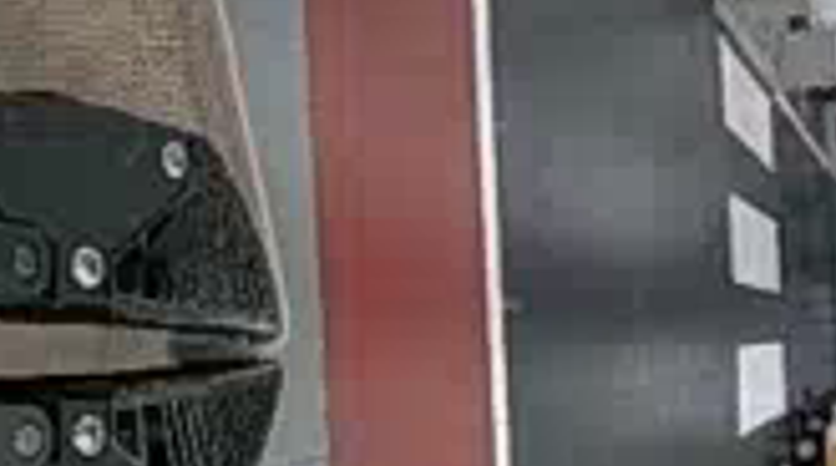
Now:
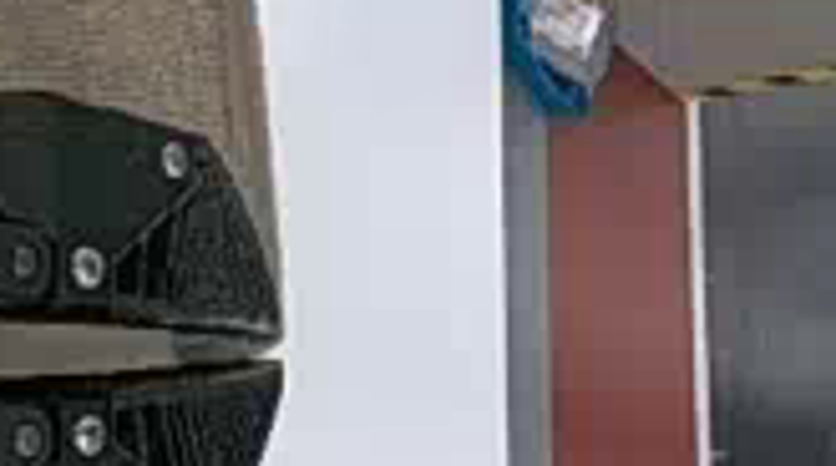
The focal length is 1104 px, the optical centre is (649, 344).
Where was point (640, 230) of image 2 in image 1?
[418, 73]
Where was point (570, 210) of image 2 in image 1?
[334, 53]
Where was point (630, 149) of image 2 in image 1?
out of view
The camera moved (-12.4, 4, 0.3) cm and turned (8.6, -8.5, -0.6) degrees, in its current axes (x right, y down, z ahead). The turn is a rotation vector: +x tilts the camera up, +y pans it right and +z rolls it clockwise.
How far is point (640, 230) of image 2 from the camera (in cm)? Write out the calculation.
In image 1: (418, 73)
Lens distortion: small
Without the rotation = (418, 73) rotated by (-8.6, 8.5, 0.6) degrees = (591, 246)
Disparity in x = 591 - 640 = -49 px
Pixels from centre = 591 - 649 = -58 px
Depth = (focal length × move right - pixels from centre × move ahead) / disparity = (1104 × (-12.4) - (-58) × 0.3) / (-49) = (-13689.6 - (-17.4)) / (-49) = -13672.2 / (-49) = 279.0 cm
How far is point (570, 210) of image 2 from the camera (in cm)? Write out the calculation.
In image 1: (334, 53)
Lens distortion: small
Without the rotation = (334, 53) rotated by (-8.6, 8.5, 0.6) degrees = (513, 229)
Disparity in x = 513 - 570 = -57 px
Pixels from centre = 513 - 649 = -136 px
Depth = (focal length × move right - pixels from centre × move ahead) / disparity = (1104 × (-12.4) - (-136) × 0.3) / (-57) = (-13689.6 - (-40.8)) / (-57) = -13648.8 / (-57) = 239.5 cm
